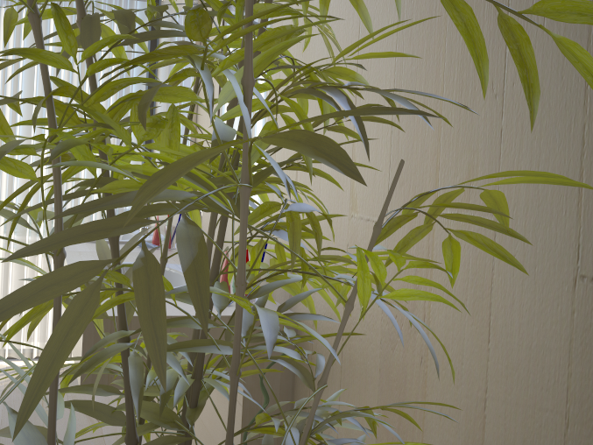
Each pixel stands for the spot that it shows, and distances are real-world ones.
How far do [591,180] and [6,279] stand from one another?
145 inches

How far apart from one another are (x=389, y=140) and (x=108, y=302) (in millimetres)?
898

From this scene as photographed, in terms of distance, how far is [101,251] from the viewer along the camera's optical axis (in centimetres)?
101

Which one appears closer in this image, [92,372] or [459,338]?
[92,372]

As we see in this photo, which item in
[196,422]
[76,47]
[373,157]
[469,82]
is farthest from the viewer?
[196,422]

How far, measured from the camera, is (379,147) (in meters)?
1.55

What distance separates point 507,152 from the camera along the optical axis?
115 cm

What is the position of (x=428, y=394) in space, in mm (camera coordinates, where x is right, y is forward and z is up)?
(224, 1354, -291)

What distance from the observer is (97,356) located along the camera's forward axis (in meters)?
0.69

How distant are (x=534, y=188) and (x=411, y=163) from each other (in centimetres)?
37

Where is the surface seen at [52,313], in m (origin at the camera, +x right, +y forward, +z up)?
(-1.34, 4.24, -0.50)

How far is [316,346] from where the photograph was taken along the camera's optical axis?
6.10 ft

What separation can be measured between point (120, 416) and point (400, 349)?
0.72 meters

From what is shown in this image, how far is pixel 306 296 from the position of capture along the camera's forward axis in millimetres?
891

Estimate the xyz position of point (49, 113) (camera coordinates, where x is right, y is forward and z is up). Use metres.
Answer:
(-0.20, 0.62, 0.09)

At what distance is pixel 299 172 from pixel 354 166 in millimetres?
1641

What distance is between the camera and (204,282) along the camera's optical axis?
1.51 ft

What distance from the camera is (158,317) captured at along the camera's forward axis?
44 cm

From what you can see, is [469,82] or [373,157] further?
[373,157]

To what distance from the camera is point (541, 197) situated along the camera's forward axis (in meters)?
1.07

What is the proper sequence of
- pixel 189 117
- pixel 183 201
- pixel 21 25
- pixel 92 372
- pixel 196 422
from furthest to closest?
pixel 21 25 → pixel 196 422 → pixel 189 117 → pixel 92 372 → pixel 183 201

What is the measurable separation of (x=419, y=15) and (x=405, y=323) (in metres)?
0.56

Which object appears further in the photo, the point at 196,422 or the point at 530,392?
the point at 196,422
